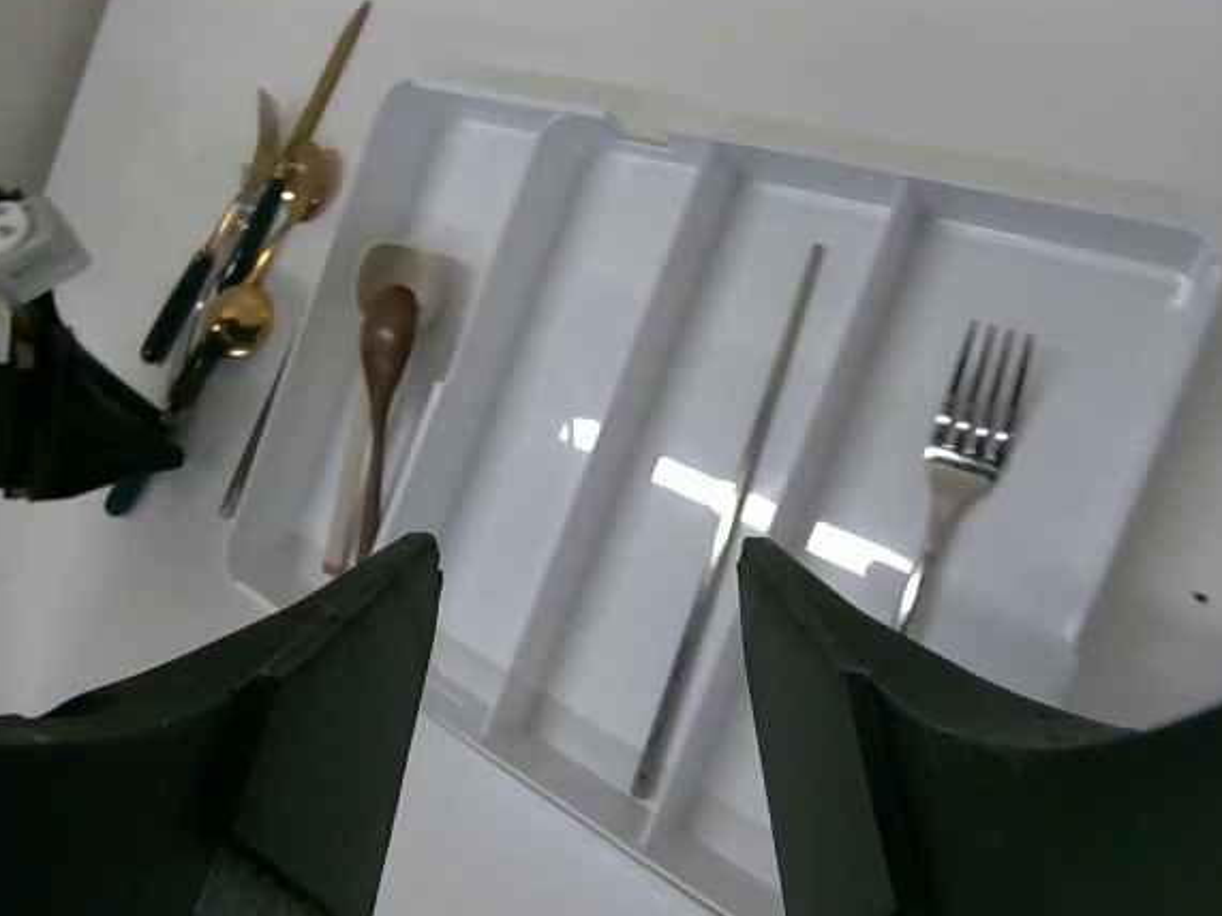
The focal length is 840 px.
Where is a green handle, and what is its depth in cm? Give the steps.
Position in the image: (182, 298)
Opposite edges: (148, 362), (206, 252)
Span in the image = sqrt((206 - 148)^2 + (362 - 252)^2) = 124 px
True span ≈ 8.2 cm
Distance from the camera = focal length * true span / span in the image = 840 * 8.2 / 124 = 55.5 cm
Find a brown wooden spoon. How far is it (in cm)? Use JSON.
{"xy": [392, 315], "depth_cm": 40.8}
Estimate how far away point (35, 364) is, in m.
0.41
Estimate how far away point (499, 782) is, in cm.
38.1
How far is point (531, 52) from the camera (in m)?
0.43
